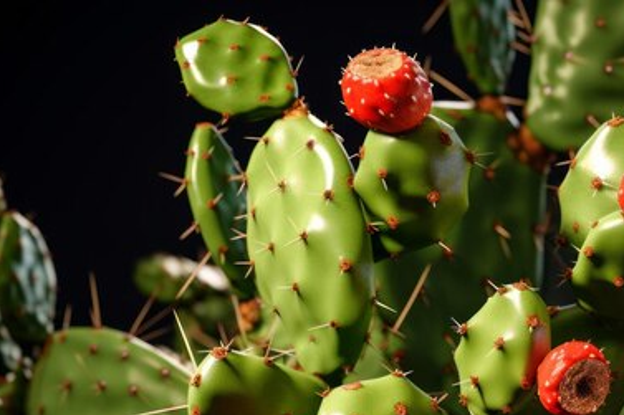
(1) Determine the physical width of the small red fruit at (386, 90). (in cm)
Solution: Approx. 4.2 cm
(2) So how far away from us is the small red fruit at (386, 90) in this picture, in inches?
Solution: Approx. 32.3 in
